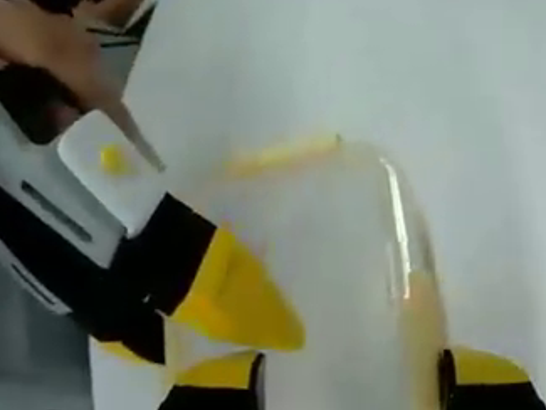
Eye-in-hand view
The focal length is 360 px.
farther target (the spot at pixel column 330, row 256, the spot at pixel column 452, row 303): spot at pixel column 330, row 256
farther item, the spot at pixel column 404, row 183 vs the spot at pixel column 528, row 199: spot at pixel column 404, row 183
the container at column 326, row 343 distance from lens (cm): 19.2
dist the spot at pixel column 392, row 64 to the container at column 326, row 343 (cm): 19.0
the spot at pixel column 472, row 157 distance to camera (cm): 18.2
d(the spot at pixel column 330, row 256, the spot at pixel column 528, row 56) (cm): 19.1
distance from camera to the spot at pixel column 392, row 64 (cm): 22.6
